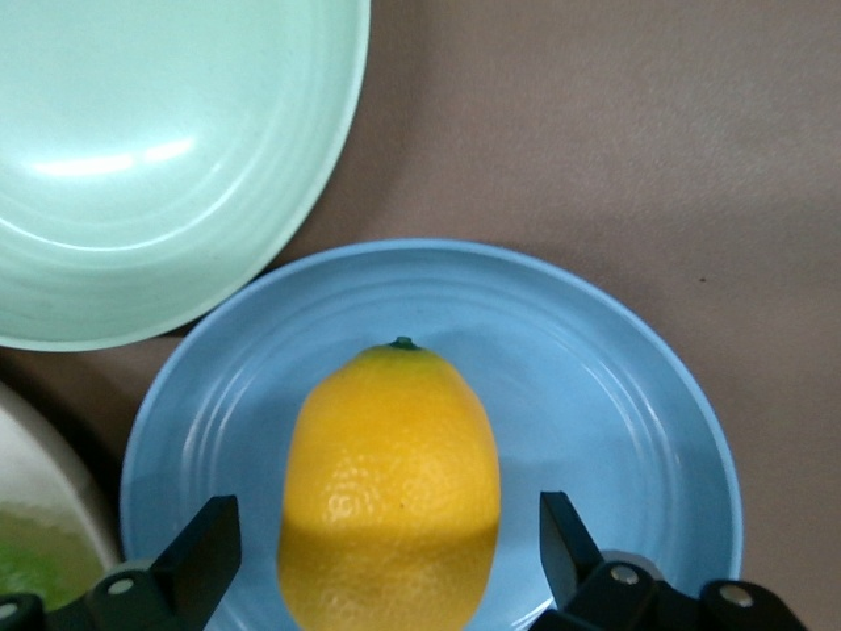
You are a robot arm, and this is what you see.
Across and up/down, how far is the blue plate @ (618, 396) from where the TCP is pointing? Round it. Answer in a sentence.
To aim the arm at the blue plate, jog it 7 cm to the right and 3 cm up.
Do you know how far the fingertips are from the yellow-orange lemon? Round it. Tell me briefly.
Distance from the fingertips to the yellow-orange lemon: 4 cm.
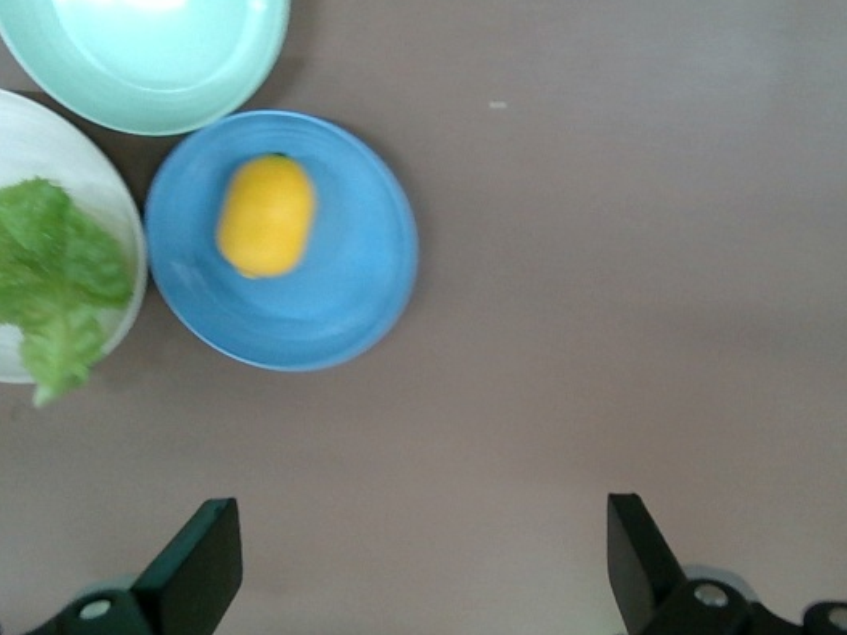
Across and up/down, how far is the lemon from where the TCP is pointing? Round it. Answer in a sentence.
To aim the arm at the lemon, jog it 12 cm to the left and 7 cm up.
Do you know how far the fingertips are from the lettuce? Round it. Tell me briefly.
Distance from the fingertips to the lettuce: 40 cm.
